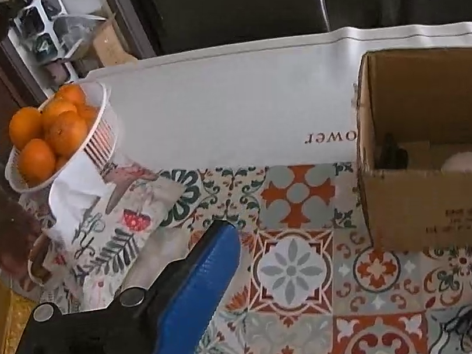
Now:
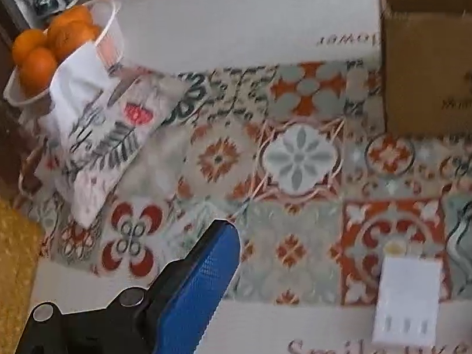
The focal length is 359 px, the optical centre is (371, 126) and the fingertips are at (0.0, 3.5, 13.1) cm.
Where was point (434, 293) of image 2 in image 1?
out of view
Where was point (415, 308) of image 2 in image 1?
out of view
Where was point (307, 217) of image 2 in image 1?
[300, 329]
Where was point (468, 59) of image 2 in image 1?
[448, 201]
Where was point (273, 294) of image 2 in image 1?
out of view
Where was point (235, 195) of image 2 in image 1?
[233, 305]
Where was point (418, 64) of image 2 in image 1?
[397, 207]
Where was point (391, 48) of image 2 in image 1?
[371, 197]
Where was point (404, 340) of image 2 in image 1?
out of view
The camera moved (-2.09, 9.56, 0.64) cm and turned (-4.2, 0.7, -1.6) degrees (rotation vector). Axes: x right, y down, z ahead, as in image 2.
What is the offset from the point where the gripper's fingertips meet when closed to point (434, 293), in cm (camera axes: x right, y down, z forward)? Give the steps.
Match in image 1: out of view, so can't triangulate
Estimated depth ≈ 26.3 cm
Right of the camera ≈ 5.1 cm
Down from the camera ≈ 13.4 cm
Offset = (right, down, depth) - fingertips = (5.1, 13.4, 26.3) - (0.0, 3.5, 13.1) = (5.1, 9.9, 13.2) cm
Is that point where the fingertips would close? no
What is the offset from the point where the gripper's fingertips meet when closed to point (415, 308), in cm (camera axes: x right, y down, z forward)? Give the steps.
Match in image 1: out of view, so can't triangulate
Estimated depth ≈ 25.5 cm
Right of the camera ≈ 3.4 cm
Down from the camera ≈ 14.3 cm
Offset = (right, down, depth) - fingertips = (3.4, 14.3, 25.5) - (0.0, 3.5, 13.1) = (3.4, 10.8, 12.4) cm
Is that point where the fingertips would close? no
